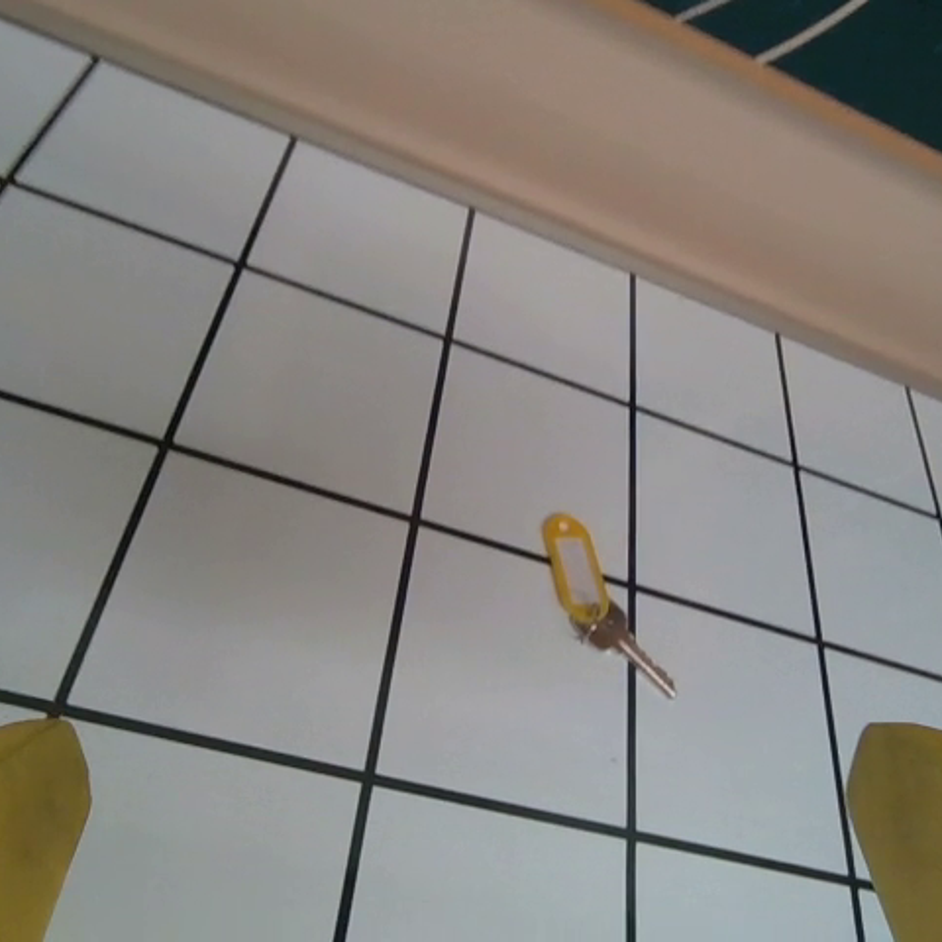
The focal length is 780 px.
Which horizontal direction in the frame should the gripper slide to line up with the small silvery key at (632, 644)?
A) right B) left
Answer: A) right
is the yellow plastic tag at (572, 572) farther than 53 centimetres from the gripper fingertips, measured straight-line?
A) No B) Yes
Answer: A) No
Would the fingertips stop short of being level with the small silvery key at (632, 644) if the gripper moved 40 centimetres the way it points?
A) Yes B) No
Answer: B) No
